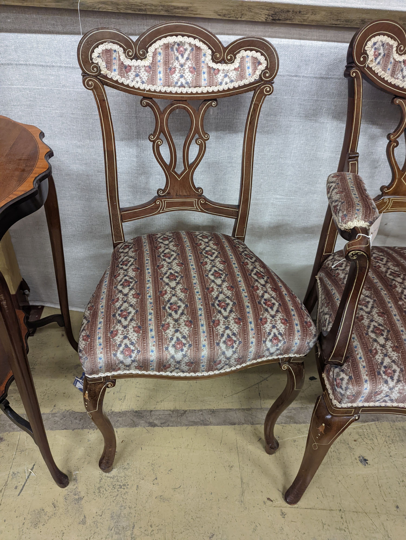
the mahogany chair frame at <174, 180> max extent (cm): 91.6
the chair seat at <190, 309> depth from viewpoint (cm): 91.9
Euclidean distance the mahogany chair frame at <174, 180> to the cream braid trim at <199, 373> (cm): 41.8
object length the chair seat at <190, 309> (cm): 40.6
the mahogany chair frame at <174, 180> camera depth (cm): 107.5
